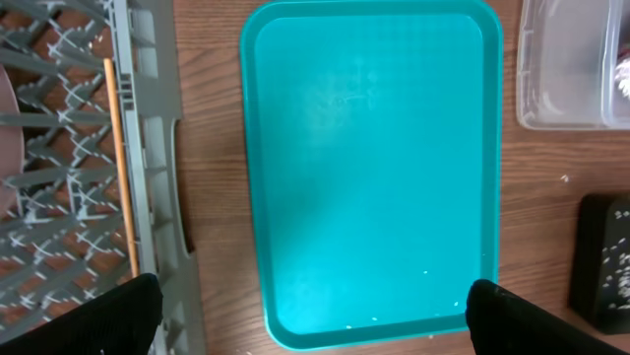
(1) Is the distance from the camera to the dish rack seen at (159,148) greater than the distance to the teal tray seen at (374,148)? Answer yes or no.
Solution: no
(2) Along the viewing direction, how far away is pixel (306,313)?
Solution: That's 40.6 centimetres.
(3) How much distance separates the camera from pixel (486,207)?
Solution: Depth: 40.7 centimetres.
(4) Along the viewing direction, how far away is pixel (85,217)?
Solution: It's 34.4 centimetres away.
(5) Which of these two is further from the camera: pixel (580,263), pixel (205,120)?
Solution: Pixel (580,263) sits farther back.
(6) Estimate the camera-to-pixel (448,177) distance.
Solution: I'd say 40.1 centimetres.
